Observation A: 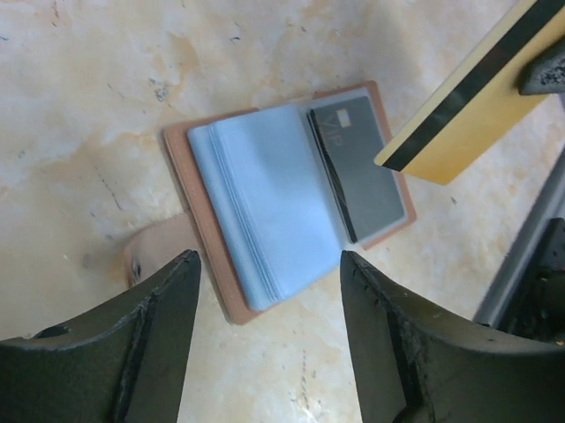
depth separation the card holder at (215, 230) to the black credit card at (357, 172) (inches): 2
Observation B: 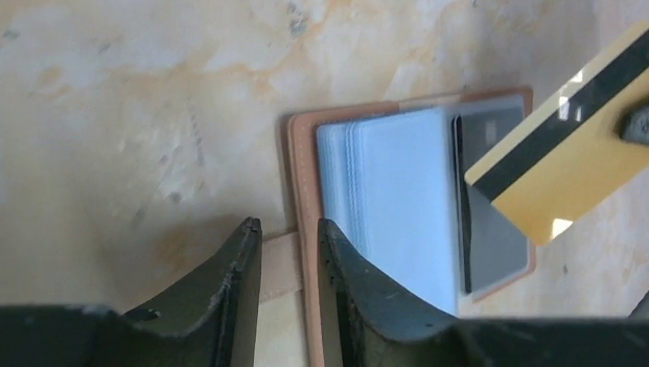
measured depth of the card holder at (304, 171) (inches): 6
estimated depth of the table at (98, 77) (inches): 5
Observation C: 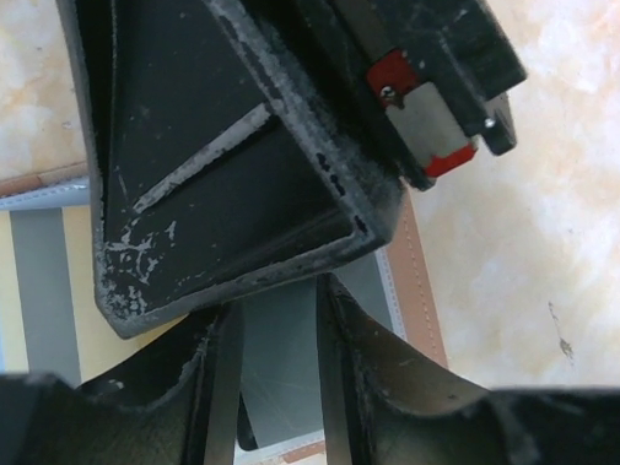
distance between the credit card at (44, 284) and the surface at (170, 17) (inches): 3
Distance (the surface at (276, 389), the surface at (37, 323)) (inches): 3
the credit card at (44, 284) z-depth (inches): 5
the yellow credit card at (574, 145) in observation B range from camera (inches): 8
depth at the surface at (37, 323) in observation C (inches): 5
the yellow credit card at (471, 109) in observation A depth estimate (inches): 6
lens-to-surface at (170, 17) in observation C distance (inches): 3
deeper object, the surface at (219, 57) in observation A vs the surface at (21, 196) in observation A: surface at (219, 57) in observation A
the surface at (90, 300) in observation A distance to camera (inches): 6
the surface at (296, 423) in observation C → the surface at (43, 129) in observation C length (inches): 4
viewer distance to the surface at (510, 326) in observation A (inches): 13
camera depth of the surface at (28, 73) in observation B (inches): 4
